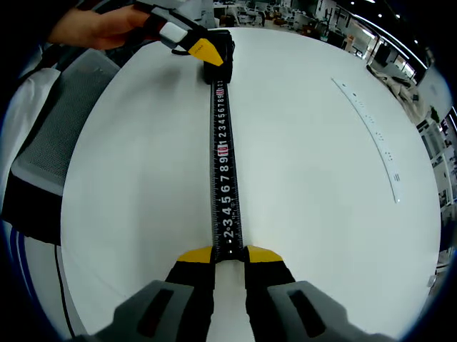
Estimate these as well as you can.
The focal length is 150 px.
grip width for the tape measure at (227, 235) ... 2.2 centimeters.
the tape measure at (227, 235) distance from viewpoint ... 11.3 centimeters.
